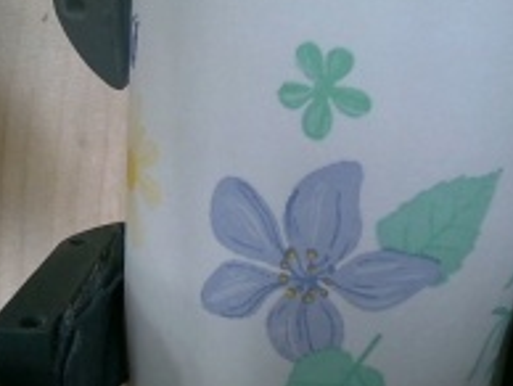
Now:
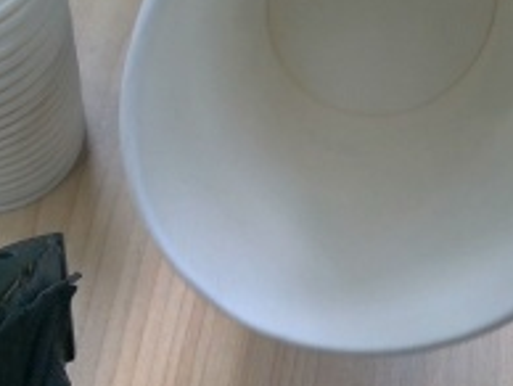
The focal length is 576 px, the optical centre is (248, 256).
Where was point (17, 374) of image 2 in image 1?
on the gripper
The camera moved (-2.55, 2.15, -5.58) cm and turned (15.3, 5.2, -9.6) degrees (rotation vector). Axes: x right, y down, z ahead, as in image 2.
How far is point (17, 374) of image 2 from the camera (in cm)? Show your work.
Match in image 1: it moves with the camera, so can't triangulate
Depth ≈ 8.0 cm
